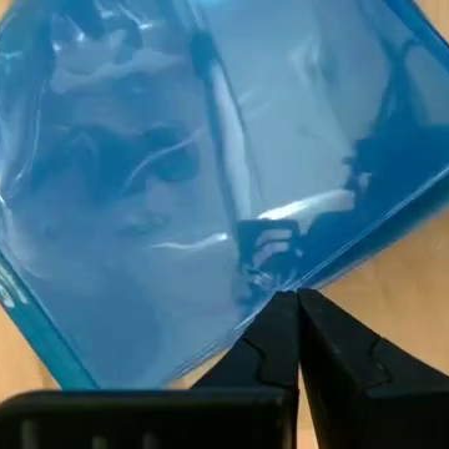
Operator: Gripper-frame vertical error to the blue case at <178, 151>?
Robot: 3.4 cm up.
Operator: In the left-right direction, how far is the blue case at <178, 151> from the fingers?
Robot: 3.5 cm to the left.
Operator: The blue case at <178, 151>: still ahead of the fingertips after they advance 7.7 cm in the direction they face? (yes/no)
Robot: No.
